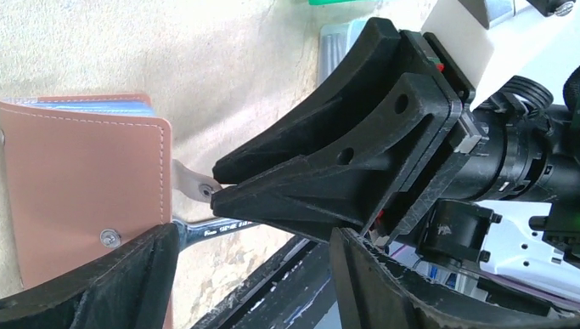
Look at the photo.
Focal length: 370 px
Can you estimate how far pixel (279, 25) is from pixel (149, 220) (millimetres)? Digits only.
199

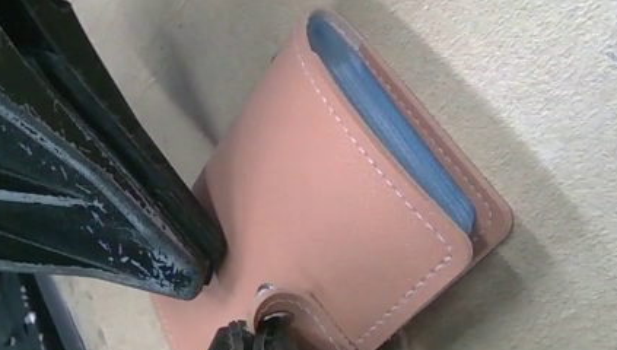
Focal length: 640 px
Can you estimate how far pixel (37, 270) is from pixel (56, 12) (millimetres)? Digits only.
66

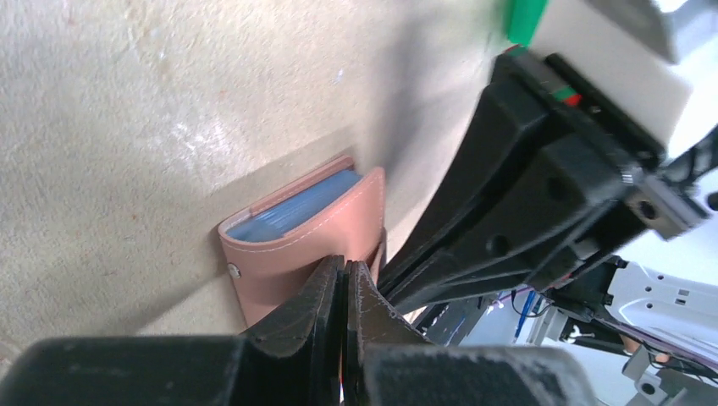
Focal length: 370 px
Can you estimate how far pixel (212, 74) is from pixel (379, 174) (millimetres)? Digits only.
77

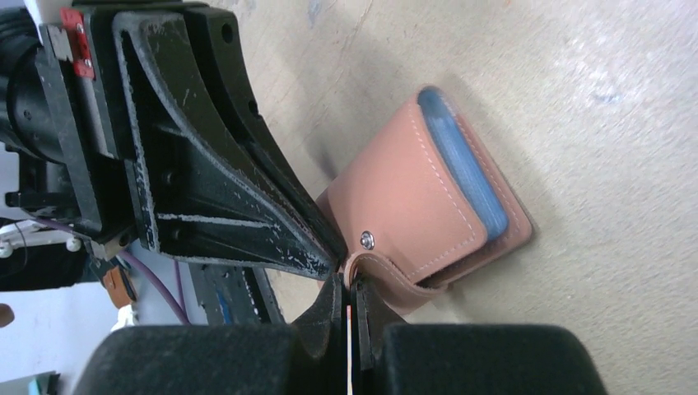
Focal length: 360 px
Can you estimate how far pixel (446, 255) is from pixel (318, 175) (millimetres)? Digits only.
125

